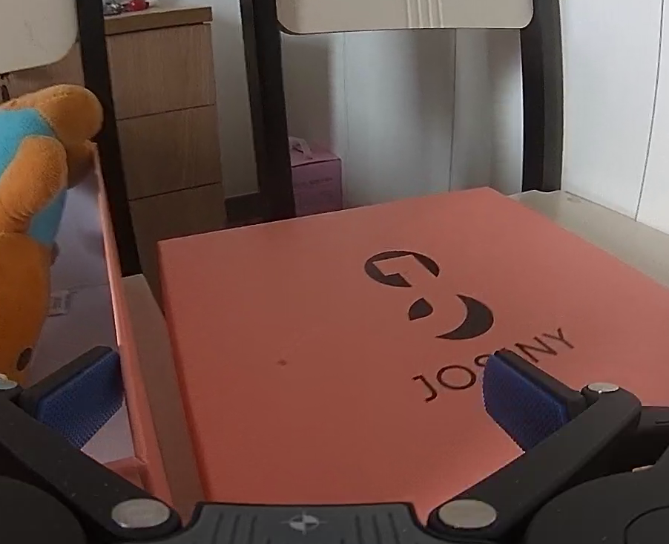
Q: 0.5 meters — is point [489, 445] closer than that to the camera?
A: yes
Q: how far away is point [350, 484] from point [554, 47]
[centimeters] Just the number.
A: 51.6
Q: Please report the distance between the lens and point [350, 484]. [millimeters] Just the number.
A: 203
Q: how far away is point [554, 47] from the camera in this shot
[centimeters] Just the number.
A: 53.4
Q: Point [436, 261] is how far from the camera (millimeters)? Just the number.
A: 367
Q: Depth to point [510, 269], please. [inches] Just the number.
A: 13.9
